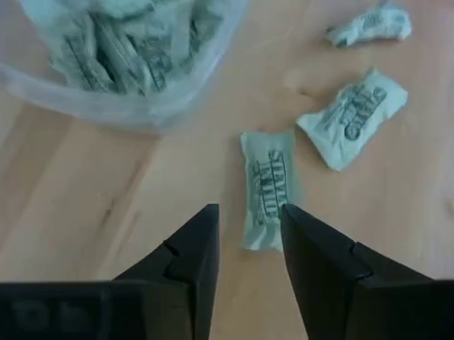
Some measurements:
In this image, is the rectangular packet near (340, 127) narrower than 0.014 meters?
no

